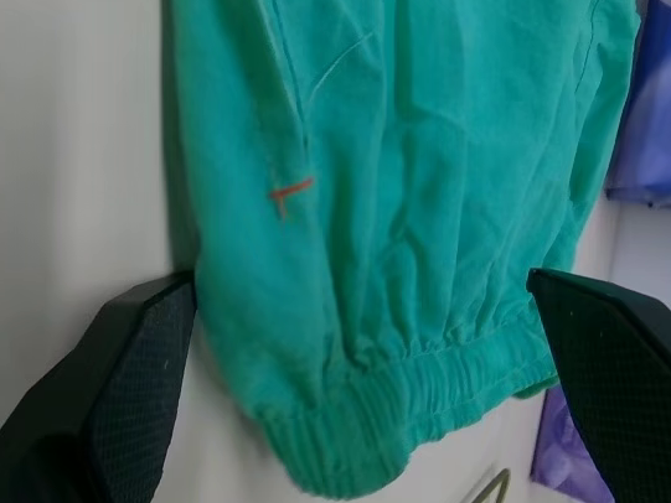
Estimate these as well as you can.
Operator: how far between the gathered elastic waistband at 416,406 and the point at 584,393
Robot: approx. 0.057 meters
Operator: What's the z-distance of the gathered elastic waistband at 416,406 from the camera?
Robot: approx. 0.135 meters
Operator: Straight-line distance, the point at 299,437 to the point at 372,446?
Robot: approx. 0.019 meters
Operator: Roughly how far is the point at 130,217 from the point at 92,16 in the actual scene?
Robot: approx. 0.034 meters
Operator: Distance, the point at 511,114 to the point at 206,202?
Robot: approx. 0.113 meters
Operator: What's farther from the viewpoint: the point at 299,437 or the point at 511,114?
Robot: the point at 511,114
